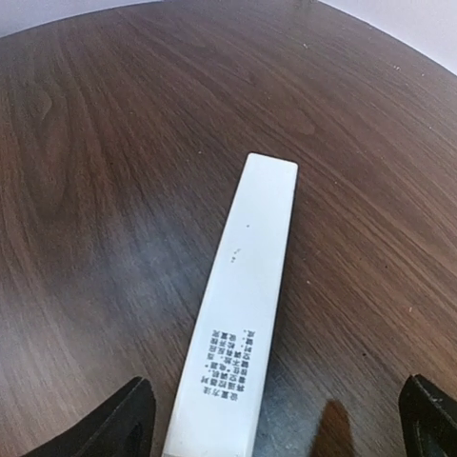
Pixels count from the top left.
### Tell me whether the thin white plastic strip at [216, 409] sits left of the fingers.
yes

